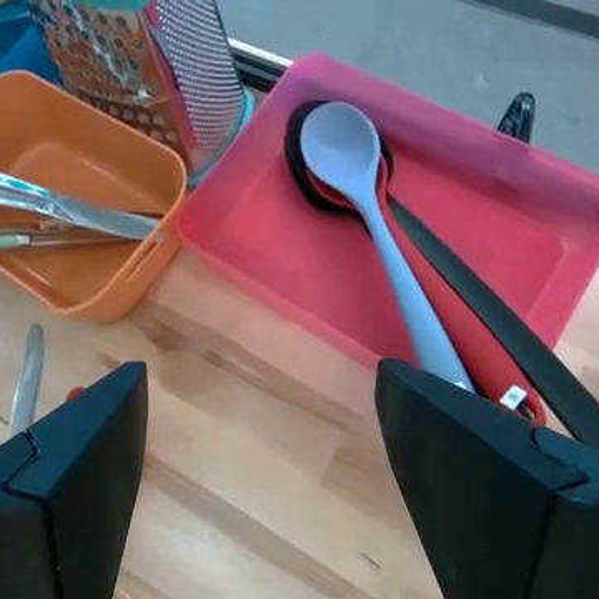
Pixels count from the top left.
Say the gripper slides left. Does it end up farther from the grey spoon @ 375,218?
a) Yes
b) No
a) Yes
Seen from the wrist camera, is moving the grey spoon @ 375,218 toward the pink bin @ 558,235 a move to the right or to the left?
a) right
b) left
a) right
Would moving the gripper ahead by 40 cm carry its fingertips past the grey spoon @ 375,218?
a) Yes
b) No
a) Yes
